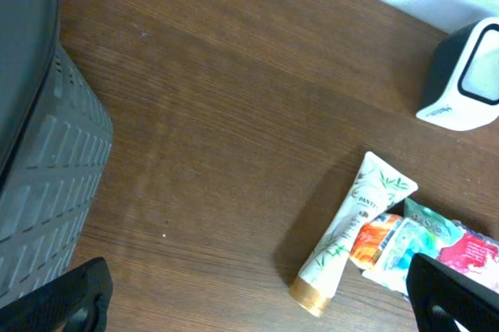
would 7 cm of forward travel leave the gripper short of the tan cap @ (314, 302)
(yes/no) yes
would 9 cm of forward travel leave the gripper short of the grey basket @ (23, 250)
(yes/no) no
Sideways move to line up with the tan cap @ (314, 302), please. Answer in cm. Approximately 6.3 cm right.
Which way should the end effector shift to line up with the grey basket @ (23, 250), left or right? Left!
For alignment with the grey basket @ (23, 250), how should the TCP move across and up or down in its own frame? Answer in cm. It's 13.2 cm left and 4.2 cm down.
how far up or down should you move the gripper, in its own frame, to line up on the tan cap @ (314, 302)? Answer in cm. Move 23.0 cm down.
